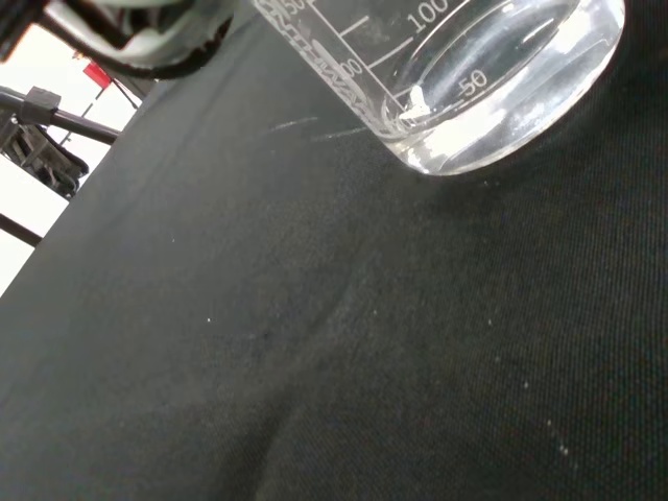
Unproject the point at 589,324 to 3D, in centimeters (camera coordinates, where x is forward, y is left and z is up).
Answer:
(10.0, -3.9, -1.1)

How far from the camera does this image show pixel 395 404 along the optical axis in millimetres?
120

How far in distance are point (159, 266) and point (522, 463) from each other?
0.697ft

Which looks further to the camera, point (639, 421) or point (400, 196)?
point (400, 196)

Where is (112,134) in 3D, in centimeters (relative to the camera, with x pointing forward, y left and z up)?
(66.8, 23.4, 12.2)

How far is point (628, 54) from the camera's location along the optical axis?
0.136 metres

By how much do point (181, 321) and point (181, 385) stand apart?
0.035 m

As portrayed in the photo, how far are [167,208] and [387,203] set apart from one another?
0.622 ft

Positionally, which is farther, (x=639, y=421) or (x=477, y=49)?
(x=477, y=49)

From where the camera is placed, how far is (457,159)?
0.479 feet

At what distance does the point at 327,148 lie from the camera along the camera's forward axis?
8.86 inches

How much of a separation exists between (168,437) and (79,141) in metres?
3.463

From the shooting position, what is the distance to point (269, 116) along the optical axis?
30.2 centimetres

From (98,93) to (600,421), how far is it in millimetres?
4978

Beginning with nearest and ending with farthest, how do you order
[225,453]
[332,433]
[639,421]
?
[639,421], [332,433], [225,453]

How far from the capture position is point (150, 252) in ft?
0.986

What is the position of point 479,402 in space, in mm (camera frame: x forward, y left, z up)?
(106, -24, -25)

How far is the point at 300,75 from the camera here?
0.308 metres

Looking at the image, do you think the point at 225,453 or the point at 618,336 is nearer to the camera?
the point at 618,336

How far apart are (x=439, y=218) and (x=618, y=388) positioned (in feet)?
0.215

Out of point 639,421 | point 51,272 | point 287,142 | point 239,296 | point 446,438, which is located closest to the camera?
point 639,421

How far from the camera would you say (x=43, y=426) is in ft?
0.831

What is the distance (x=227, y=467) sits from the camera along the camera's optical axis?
5.73 inches
